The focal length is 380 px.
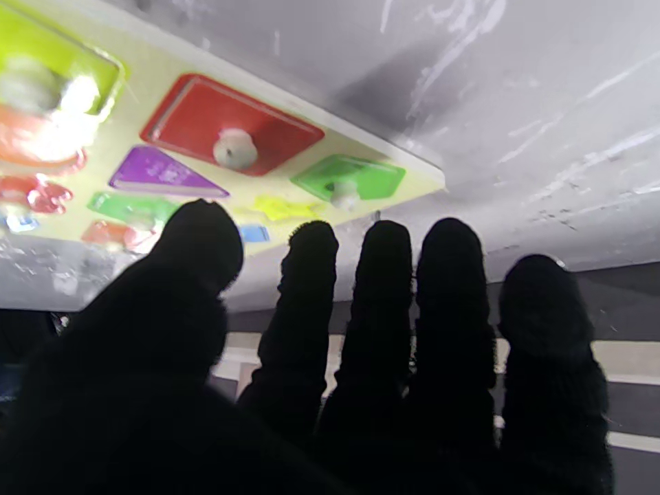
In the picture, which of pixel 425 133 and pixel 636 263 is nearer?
pixel 425 133

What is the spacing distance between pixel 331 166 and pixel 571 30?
88mm

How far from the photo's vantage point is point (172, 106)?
0.379 feet

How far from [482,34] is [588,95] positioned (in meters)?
0.05

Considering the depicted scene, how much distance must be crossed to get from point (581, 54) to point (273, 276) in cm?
34.7

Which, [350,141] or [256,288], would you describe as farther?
[256,288]

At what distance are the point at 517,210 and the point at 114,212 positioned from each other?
228 millimetres

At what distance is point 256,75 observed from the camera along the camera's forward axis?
4.26 inches

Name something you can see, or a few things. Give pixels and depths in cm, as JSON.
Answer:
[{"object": "board", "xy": [135, 85], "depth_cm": 10.6}]

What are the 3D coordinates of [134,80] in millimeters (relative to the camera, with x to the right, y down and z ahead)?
(-55, -47, 104)

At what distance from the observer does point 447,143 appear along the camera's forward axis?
0.15 meters

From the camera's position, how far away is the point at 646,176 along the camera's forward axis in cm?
17.6

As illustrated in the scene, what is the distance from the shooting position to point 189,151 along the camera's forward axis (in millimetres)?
141

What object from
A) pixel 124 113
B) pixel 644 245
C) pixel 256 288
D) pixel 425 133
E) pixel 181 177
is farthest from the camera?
pixel 256 288

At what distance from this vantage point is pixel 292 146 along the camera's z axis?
137 millimetres

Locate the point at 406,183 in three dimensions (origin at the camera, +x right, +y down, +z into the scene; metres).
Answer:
(0.034, -0.029, 0.168)

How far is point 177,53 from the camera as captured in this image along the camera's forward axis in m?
0.10

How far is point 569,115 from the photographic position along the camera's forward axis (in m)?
0.13
